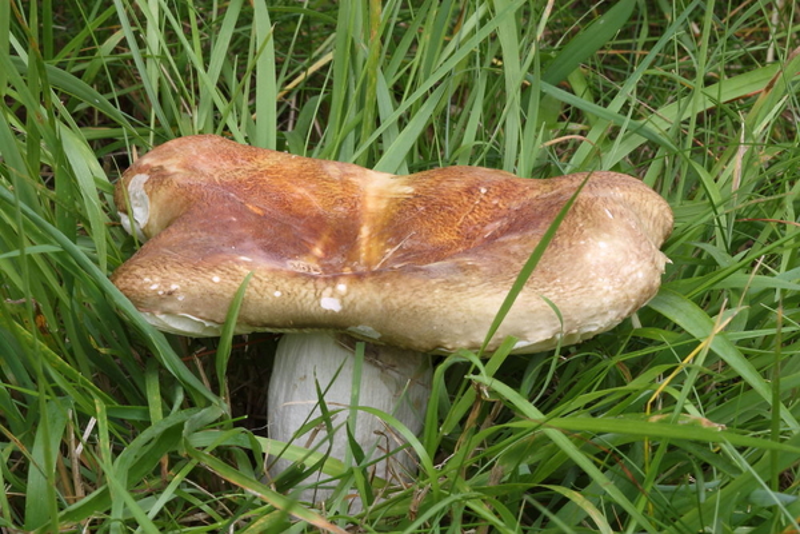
The white mushroom stem at [336, 383] is roughly 5 cm across.
In the real world, the longest dimension of the brown mushroom cap at [384, 247] is about 15 cm.
When the white mushroom stem at [336, 383] and the blade of grass over mushroom at [531, 266] are compared by distance to the camera, the closer is the blade of grass over mushroom.
Measured in 3D, the distance from the white mushroom stem at [336, 383] to the brown mushroom cap at [384, 247] is 4 cm.
Looking through the camera, the brown mushroom cap at [384, 247] is about 39 cm away.
